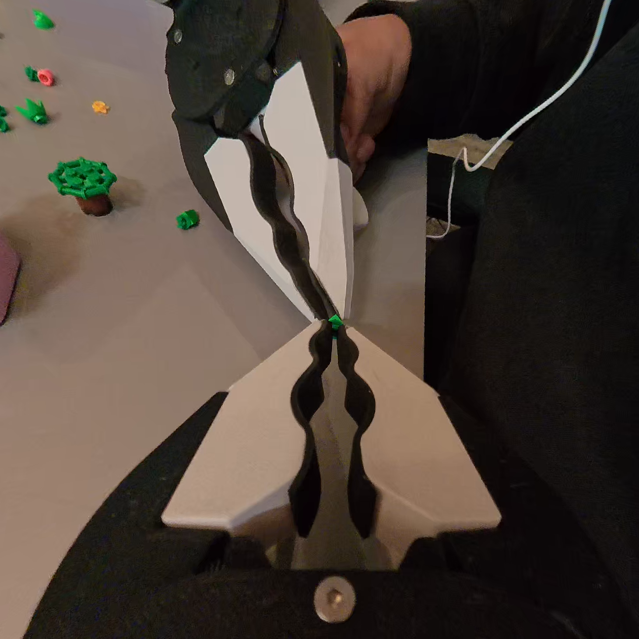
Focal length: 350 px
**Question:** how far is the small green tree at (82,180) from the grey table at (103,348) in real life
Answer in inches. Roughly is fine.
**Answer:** From the grey table at (103,348) to the small green tree at (82,180) it is 4 in.

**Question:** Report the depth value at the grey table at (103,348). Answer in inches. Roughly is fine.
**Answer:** The grey table at (103,348) lies at roughly 7 in from the camera.

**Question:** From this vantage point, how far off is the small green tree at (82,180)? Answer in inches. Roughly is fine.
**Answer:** Looking through the camera, the small green tree at (82,180) is about 8 in away.

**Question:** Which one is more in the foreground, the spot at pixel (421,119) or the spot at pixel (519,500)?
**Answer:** Checking the spot at pixel (421,119) against the spot at pixel (519,500), the one with less depth is the spot at pixel (519,500).

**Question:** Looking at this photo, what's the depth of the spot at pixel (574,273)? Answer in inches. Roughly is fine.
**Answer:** Seen from the camera, the spot at pixel (574,273) lies at a depth of 6 in.

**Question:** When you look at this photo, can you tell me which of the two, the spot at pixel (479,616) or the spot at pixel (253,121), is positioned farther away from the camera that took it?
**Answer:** Of the pair the spot at pixel (479,616) and the spot at pixel (253,121), the one farther out is the spot at pixel (253,121).

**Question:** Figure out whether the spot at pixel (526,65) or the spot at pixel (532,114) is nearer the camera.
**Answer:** The nearer to the camera, of the spot at pixel (532,114) and the spot at pixel (526,65), is the spot at pixel (532,114).

